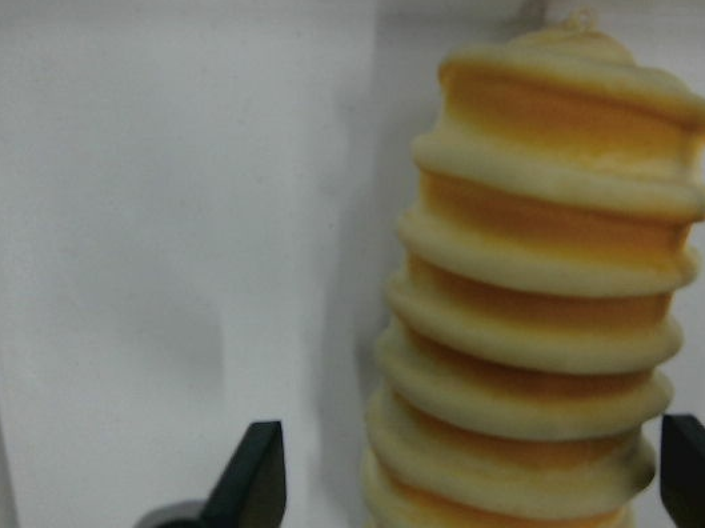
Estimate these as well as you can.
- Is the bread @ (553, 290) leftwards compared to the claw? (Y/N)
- N.
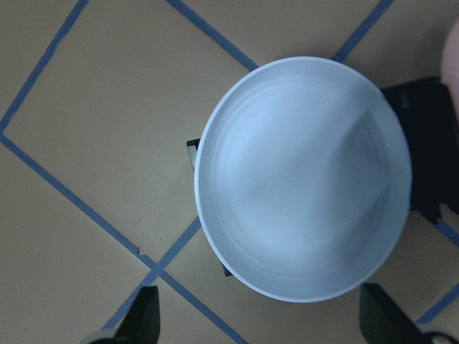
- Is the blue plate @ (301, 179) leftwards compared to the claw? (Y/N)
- N.
